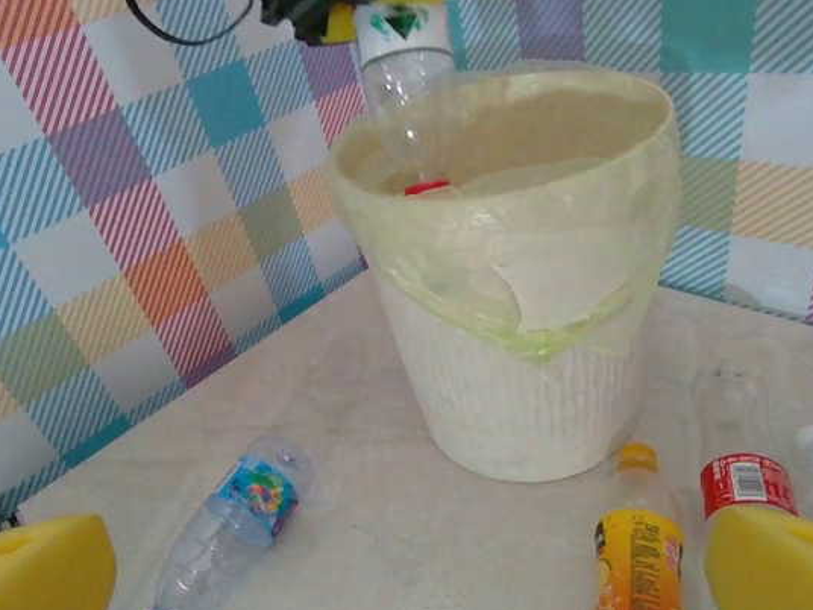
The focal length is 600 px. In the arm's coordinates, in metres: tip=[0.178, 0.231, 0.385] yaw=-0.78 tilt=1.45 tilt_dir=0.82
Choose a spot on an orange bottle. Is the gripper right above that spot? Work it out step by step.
Orange bottle: at (636, 577)
Spot straight below the gripper: below the picture
Error right in the picture ~ 0.095 m
Error up in the picture ~ 0.177 m
Picture right, in the arm's axes = (cos(yaw), sin(yaw)) = (cos(-0.78), sin(-0.78)) = (0.711, -0.703)
Picture up, in the arm's axes = (-sin(yaw), cos(yaw)) = (0.703, 0.711)
Move = error right * picture right + error up * picture up = 0.095 * (0.711, -0.703) + 0.177 * (0.703, 0.711) = (0.192, 0.059) m
Target = tip + move = (0.178, 0.231) + (0.192, 0.059) = (0.370, 0.290) m
Length of the move = sqrt(0.192**2 + 0.059**2) = 0.201 m
Lined up (within 0.02 m)? 0.201 >= 0.02, so no
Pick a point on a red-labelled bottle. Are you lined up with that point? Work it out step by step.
Red-labelled bottle: at (740, 483)
Spot straight below the gripper: below the picture
Error right in the picture ~ 0.189 m
Error up in the picture ~ 0.238 m
Picture right, in the arm's axes = (cos(yaw), sin(yaw)) = (cos(-0.78), sin(-0.78)) = (0.711, -0.703)
Picture up, in the arm's axes = (-sin(yaw), cos(yaw)) = (0.703, 0.711)
Move = error right * picture right + error up * picture up = 0.189 * (0.711, -0.703) + 0.238 * (0.703, 0.711) = (0.302, 0.036) m
Target = tip + move = (0.178, 0.231) + (0.302, 0.036) = (0.480, 0.267) m
Length of the move = sqrt(0.302**2 + 0.036**2) = 0.304 m
Lined up (within 0.02 m)? 0.304 >= 0.02, so no
